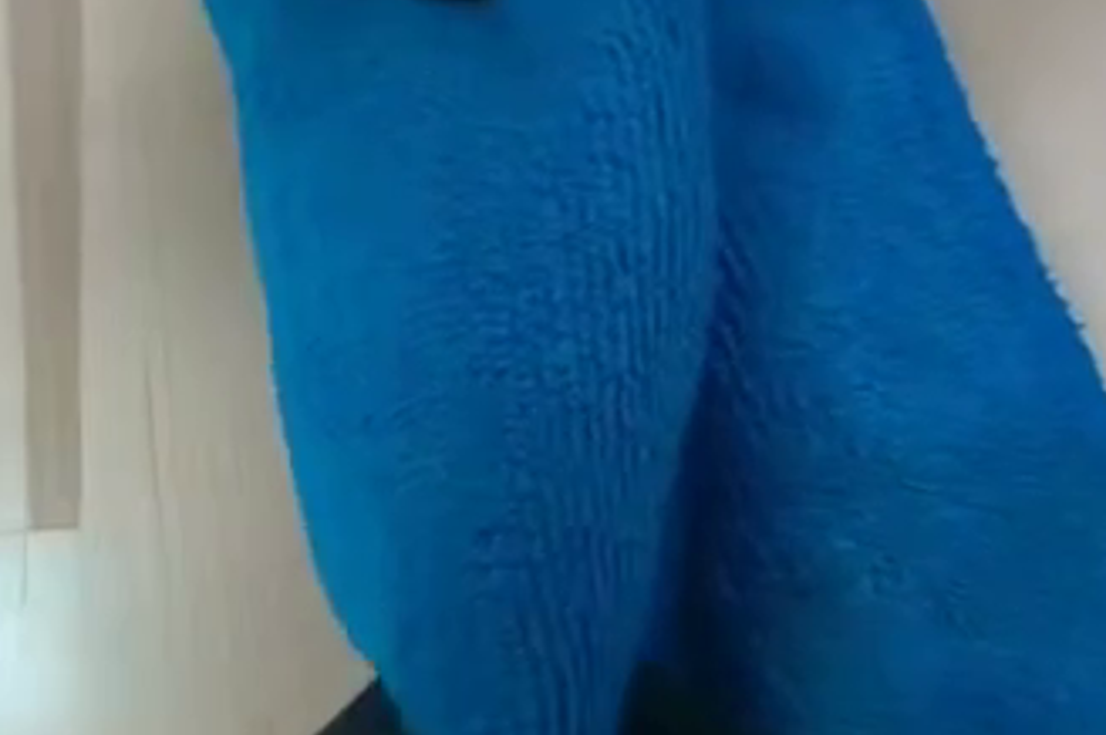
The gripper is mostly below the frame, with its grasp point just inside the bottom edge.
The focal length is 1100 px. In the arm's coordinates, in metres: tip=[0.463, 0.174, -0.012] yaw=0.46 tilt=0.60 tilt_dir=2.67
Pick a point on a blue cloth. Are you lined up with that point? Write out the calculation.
Blue cloth: at (706, 426)
Going straight down, the gripper lands at: (511, 702)
Error right in the picture ~ 0.019 m
Error up in the picture ~ 0.027 m
Picture right, in the arm's axes = (cos(yaw), sin(yaw)) = (cos(0.46), sin(0.46)) = (0.896, 0.444)
Picture up, in the arm's axes = (-sin(yaw), cos(yaw)) = (-0.444, 0.896)
Move = error right * picture right + error up * picture up = 0.019 * (0.896, 0.444) + 0.027 * (-0.444, 0.896) = (0.005, 0.033) m
Goal = tip + move = (0.463, 0.174) + (0.005, 0.033) = (0.468, 0.207) m
Distance to move = sqrt(0.005**2 + 0.033**2) = 0.033 m
Lined up (within 0.02 m)? 0.033 >= 0.02, so no
